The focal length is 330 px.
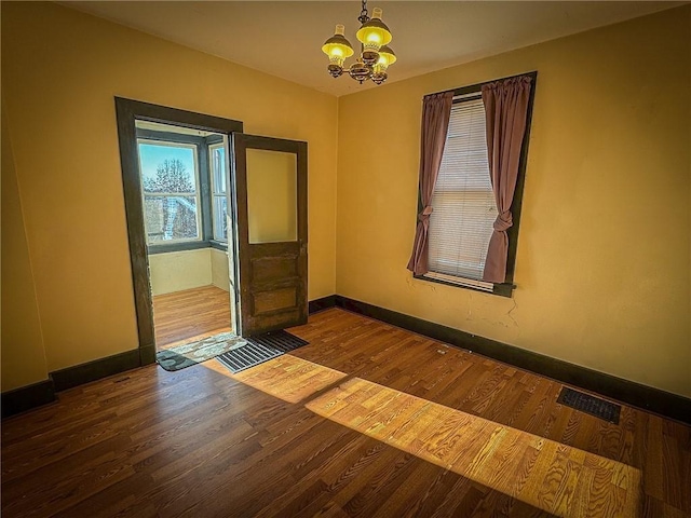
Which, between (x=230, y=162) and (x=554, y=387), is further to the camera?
(x=230, y=162)

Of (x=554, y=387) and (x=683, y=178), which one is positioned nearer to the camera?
(x=683, y=178)

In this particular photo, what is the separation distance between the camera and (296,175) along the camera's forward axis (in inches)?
142

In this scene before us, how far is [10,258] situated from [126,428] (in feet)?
4.32

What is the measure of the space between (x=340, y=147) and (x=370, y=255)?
4.69 ft

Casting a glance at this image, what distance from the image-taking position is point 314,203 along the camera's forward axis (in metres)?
4.07

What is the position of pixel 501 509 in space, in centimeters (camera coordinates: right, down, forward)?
(77, 124, 161)

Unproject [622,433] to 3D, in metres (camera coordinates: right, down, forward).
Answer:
(1.82, 1.14, 2.15)

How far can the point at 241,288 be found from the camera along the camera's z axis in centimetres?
335

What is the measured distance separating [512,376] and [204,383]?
2.58 m

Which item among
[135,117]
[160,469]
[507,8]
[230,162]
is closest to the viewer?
[160,469]

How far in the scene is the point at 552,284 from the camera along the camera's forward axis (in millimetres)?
2736

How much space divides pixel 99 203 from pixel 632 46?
3992 millimetres

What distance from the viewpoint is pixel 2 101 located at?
6.71 feet

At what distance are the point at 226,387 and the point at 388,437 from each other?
1309mm

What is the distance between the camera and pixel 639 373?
2422mm

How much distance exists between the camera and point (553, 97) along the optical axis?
2.57 m

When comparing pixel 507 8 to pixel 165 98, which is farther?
pixel 165 98

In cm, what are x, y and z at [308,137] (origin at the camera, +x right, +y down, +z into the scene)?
(-44, -143, 386)

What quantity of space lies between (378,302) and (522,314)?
162cm

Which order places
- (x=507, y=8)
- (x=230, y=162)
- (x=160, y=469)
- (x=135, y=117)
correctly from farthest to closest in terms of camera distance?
1. (x=230, y=162)
2. (x=135, y=117)
3. (x=507, y=8)
4. (x=160, y=469)

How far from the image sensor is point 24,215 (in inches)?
87.4

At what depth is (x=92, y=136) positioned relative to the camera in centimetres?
243
